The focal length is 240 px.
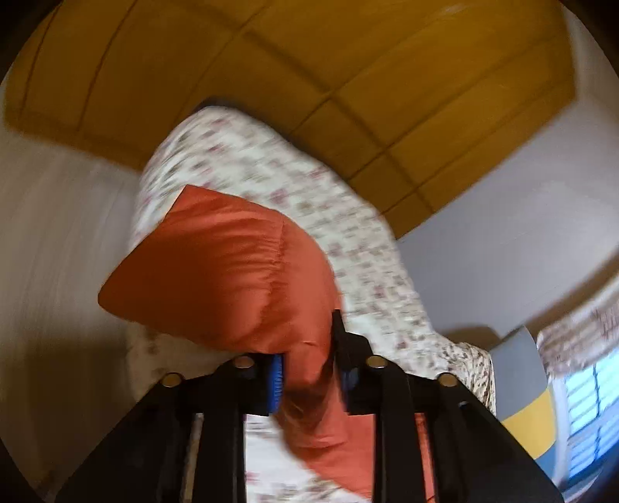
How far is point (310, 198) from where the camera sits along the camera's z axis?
41.6cm

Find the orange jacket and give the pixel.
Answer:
(232, 279)

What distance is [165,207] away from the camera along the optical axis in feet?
0.702

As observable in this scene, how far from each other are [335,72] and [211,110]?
53.1 cm

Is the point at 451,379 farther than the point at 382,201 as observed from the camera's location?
No

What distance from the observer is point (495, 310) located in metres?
1.095

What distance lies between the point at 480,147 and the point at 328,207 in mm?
1263

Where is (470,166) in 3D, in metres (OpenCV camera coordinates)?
(0.997, -0.577, 1.163)

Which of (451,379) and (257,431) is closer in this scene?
(451,379)

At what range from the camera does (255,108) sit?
0.696 meters

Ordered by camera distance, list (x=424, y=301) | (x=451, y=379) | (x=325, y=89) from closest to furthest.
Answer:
(x=451, y=379) < (x=325, y=89) < (x=424, y=301)

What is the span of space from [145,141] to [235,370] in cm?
94.8

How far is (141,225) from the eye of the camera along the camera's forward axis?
0.668 feet

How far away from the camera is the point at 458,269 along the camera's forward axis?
1330 mm

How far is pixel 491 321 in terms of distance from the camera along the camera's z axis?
1.091 metres

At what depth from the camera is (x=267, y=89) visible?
64.7cm

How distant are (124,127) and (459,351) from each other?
1.488 m

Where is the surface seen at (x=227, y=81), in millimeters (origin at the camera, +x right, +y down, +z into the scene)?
(-265, -572, 581)
